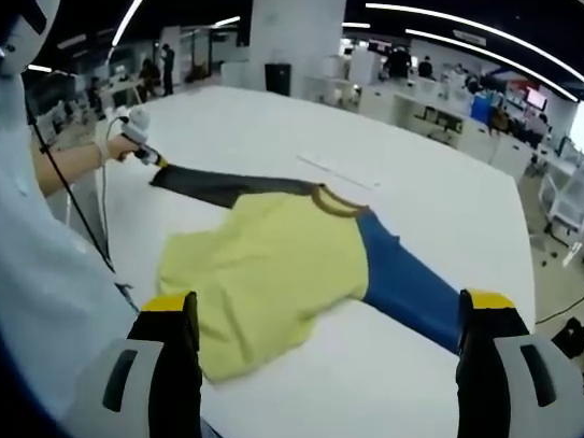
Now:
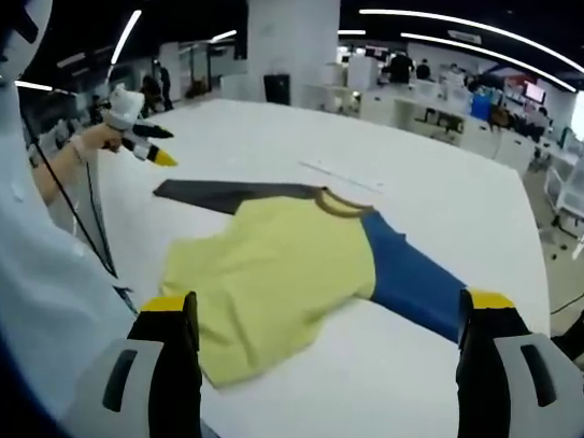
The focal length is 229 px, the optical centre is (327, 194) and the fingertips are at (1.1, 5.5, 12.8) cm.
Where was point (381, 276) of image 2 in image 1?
[374, 277]
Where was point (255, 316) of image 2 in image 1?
[250, 313]
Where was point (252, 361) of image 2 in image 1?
[246, 356]
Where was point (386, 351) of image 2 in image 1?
[377, 352]
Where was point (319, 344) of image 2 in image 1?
[312, 343]
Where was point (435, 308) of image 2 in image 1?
[426, 312]
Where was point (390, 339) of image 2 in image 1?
[381, 341]
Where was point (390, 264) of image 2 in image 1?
[384, 266]
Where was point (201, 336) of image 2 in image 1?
[201, 335]
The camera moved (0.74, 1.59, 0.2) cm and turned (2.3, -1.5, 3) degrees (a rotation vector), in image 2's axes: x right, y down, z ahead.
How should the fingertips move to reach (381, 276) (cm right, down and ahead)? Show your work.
Same point in image 1: (374, 277)
Lens distortion: small
Corrected for the turn = (374, 277) rotated by (-2.3, 1.5, -3) degrees = (386, 285)
Shift in y = 285 - 276 = 9 px, too small to triangulate
Depth by eye: about 33.9 cm
Right of the camera: about 8.5 cm
Down from the camera: about 12.9 cm
From the fingertips = (right, down, depth) - fingertips = (8.5, 12.9, 33.9) - (1.1, 5.5, 12.8) = (7.4, 7.4, 21.1) cm
Between the fingers? no
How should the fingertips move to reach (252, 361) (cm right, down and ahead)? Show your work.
Same point in image 1: (246, 356)
Lens distortion: too large to triangulate
Depth by eye: about 20.8 cm
Right of the camera: about -9.0 cm
Down from the camera: about 19.8 cm
From the fingertips = (right, down, depth) - fingertips = (-9.0, 19.8, 20.8) - (1.1, 5.5, 12.8) = (-10.1, 14.3, 8.0) cm
Between the fingers? no
